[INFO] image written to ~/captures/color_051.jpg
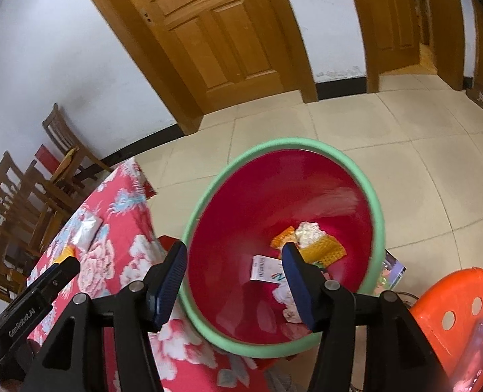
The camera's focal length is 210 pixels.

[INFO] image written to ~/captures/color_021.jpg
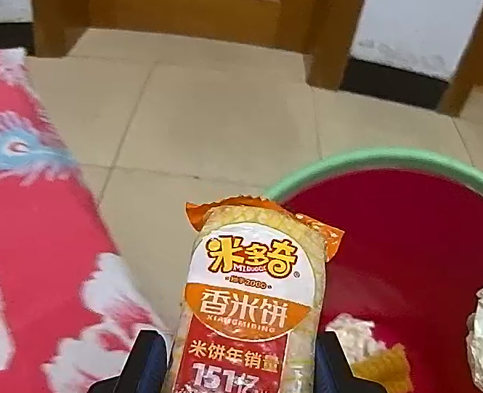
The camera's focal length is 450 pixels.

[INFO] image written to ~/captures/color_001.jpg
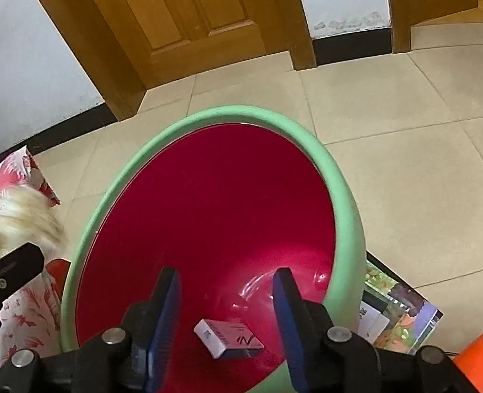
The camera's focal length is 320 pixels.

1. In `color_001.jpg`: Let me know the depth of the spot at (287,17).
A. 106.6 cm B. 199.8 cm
A
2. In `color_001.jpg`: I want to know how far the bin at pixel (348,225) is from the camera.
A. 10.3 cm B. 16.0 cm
B
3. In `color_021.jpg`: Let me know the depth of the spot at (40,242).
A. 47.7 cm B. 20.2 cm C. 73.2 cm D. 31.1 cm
B
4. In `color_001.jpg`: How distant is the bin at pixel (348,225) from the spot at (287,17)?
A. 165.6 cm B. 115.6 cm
B
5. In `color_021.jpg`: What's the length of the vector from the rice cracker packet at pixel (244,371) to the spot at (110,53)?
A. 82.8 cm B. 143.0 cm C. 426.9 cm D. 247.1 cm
B
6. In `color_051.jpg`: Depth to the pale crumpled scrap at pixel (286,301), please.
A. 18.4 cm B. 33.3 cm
B
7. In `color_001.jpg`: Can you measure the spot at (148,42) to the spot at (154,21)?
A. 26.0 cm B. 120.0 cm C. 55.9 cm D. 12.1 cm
D
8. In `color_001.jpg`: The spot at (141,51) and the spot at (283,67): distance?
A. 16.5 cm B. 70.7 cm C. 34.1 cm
B
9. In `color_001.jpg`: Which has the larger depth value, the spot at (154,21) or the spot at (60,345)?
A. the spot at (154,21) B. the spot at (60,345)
A
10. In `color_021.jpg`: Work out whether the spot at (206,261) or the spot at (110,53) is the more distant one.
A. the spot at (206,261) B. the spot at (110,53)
B
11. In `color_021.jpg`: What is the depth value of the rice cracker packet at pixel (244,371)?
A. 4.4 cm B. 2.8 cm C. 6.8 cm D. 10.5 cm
D
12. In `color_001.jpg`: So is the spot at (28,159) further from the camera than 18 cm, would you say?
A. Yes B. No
A
